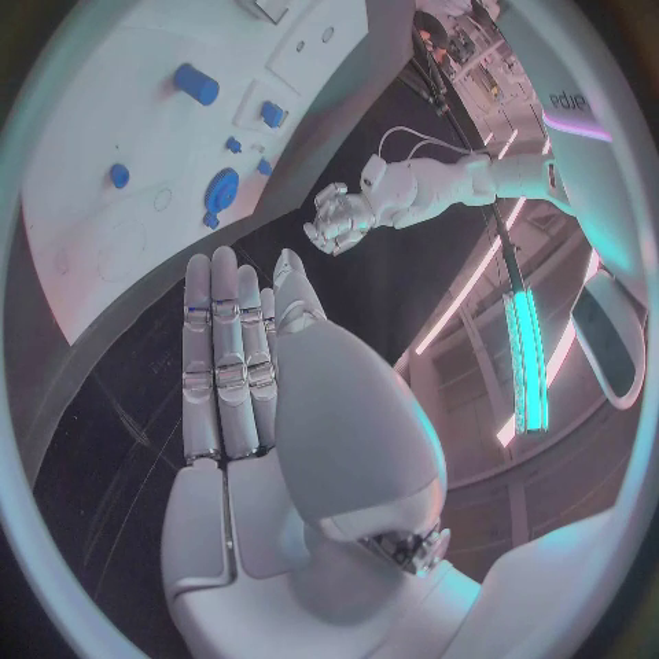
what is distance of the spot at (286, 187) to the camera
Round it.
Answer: 18 in.
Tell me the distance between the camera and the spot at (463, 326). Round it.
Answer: 105 in.
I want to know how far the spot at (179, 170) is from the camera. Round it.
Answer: 5 in.
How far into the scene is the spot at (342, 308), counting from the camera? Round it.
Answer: 49 in.
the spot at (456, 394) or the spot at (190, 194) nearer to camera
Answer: The spot at (190, 194).
